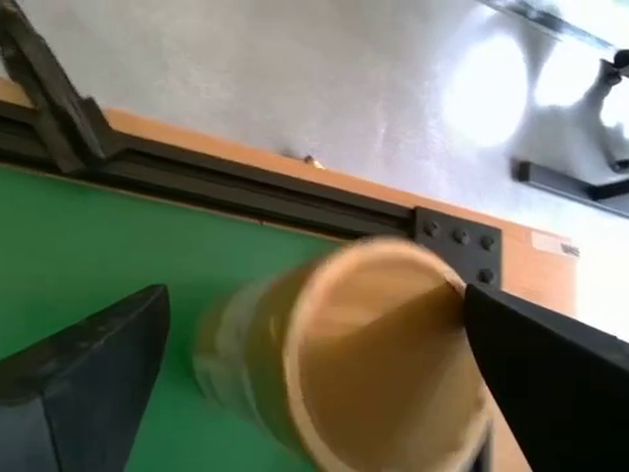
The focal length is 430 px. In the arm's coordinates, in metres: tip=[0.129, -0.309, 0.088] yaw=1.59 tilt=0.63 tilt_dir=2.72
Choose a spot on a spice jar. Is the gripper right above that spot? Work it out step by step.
Spice jar: pixel (368, 354)
Where the gripper would land: (316, 304)
Offset right in the image ~ 0.009 m
Offset up in the image ~ -0.011 m
Image right, in the arm's axes = (cos(yaw), sin(yaw)) = (cos(1.59), sin(1.59)) = (-0.019, 1.000)
Image up, in the arm's axes = (-sin(yaw), cos(yaw)) = (-1.000, -0.019)
Move = offset right * image right + offset up * image up = 0.009 * (-0.019, 1.000) + (-0.011) * (-1.000, -0.019) = (0.011, 0.009) m
New position = tip + move = (0.129, -0.309) + (0.011, 0.009) = (0.140, -0.300) m
Length of the move = sqrt(0.011**2 + 0.009**2) = 0.014 m
Lined up (within 0.02 m)? 0.014 < 0.02, so yes
